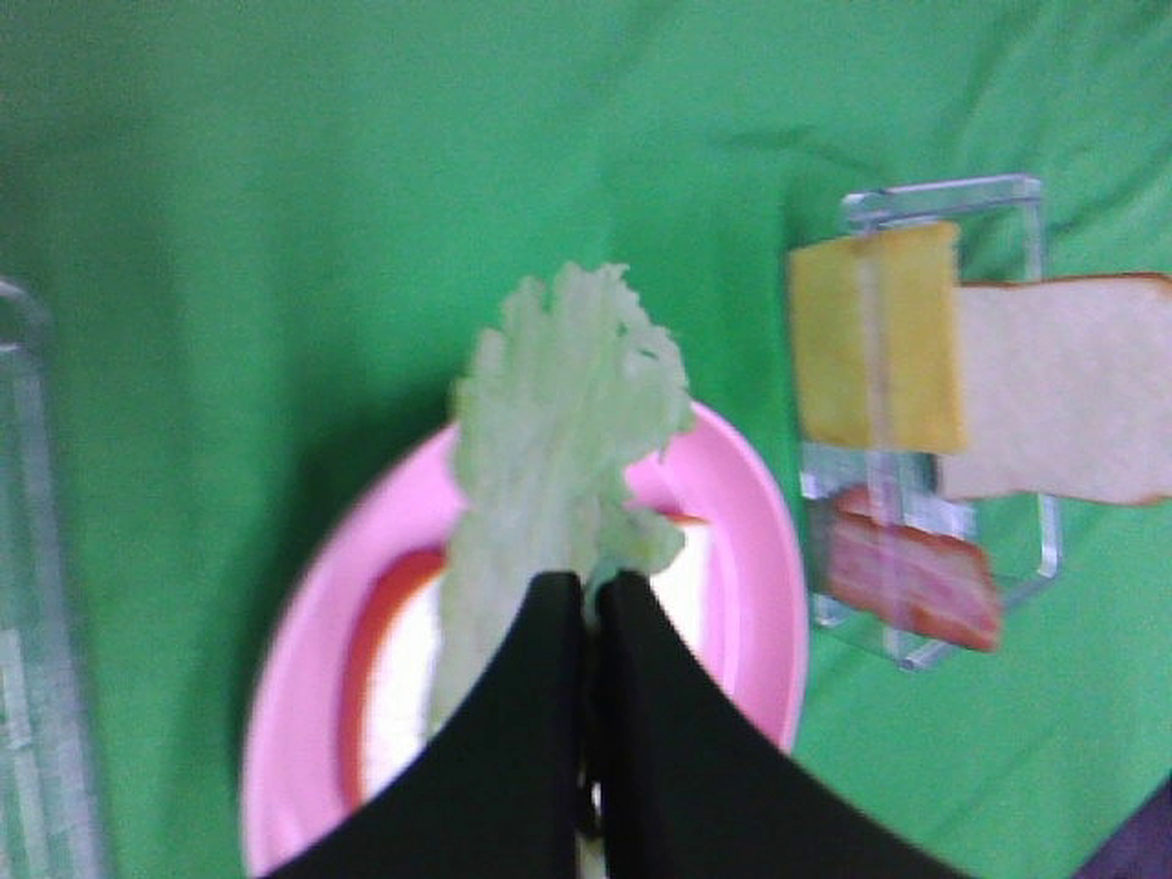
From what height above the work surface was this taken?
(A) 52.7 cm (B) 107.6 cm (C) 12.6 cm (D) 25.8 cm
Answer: D
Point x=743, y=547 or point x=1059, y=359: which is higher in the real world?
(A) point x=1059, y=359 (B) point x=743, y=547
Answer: A
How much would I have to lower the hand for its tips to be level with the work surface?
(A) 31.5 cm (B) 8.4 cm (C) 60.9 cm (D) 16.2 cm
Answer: D
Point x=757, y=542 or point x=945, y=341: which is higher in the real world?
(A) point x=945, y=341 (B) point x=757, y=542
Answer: A
